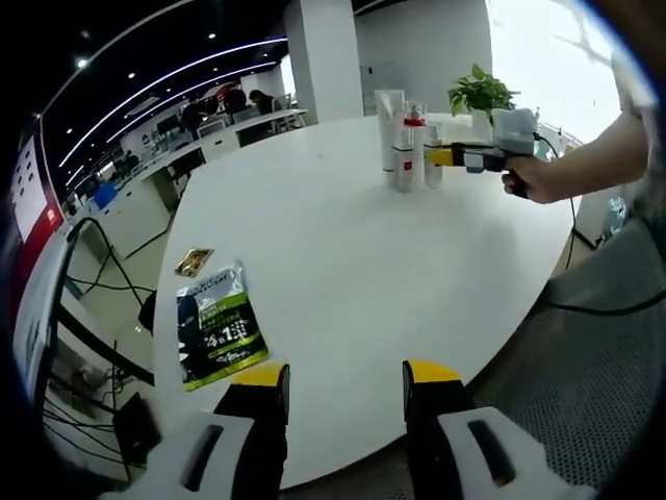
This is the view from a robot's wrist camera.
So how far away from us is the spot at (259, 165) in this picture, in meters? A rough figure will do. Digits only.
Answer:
0.60
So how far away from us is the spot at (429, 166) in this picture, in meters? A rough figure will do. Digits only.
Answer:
0.33
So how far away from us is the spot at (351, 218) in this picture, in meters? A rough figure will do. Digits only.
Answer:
0.33
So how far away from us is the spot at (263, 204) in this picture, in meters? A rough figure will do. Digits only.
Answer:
0.40
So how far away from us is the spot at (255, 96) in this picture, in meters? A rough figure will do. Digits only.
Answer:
2.40
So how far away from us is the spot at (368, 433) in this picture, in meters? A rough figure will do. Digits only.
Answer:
0.13
